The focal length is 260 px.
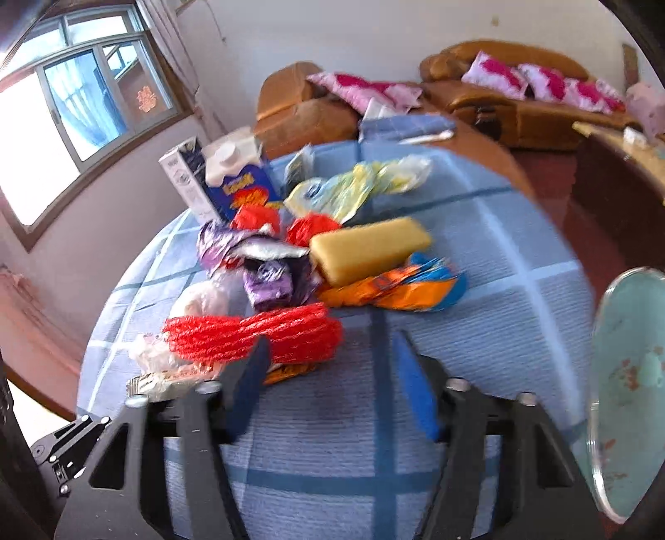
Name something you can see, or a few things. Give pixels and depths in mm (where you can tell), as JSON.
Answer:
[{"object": "teal pail", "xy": [628, 395]}, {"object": "yellow sponge", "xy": [365, 249], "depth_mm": 160}, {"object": "orange-blue wrapper", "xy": [399, 287], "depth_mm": 151}, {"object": "pale yellow-green bag", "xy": [356, 187], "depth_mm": 204}, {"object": "red foam net", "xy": [253, 334]}]

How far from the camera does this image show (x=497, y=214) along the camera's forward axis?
0.593ft

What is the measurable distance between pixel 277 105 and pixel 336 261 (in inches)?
48.60

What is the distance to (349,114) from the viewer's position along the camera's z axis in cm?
104.3

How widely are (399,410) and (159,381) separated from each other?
0.155m

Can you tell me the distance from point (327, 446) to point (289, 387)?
0.047 metres

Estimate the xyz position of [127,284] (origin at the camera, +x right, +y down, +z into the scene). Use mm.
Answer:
(-327, 19, 323)

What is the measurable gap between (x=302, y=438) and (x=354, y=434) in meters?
0.030

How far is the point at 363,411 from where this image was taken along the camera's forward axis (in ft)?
0.412

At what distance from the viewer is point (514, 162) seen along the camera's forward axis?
622mm

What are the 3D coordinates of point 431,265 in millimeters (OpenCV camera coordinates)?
(62, -5, 148)

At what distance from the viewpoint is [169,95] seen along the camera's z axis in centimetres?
155.2

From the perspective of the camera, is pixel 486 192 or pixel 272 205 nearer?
pixel 486 192

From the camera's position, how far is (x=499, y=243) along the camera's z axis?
16.2 centimetres

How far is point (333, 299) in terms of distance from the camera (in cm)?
17.2

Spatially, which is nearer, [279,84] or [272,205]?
[272,205]

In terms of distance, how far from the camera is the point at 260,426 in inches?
5.34

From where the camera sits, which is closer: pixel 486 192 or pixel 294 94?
pixel 486 192
